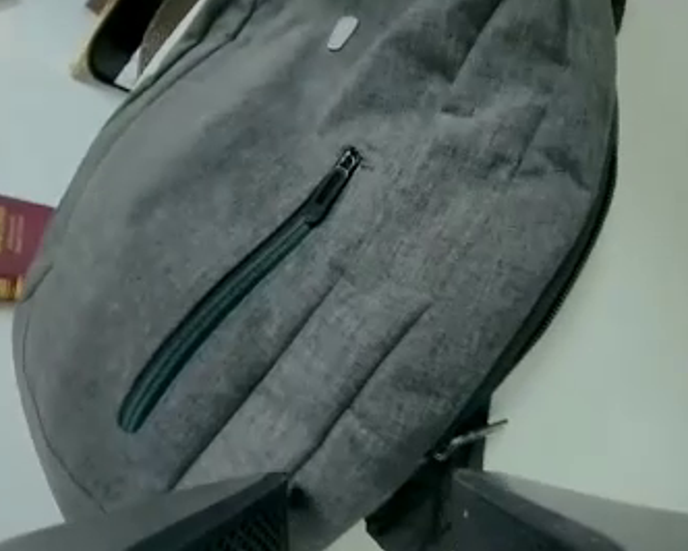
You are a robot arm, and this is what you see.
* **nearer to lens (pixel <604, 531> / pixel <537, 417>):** pixel <604, 531>
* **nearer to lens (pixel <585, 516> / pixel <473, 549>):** pixel <585, 516>
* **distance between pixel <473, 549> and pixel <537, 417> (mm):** 75
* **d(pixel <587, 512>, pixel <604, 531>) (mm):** 8
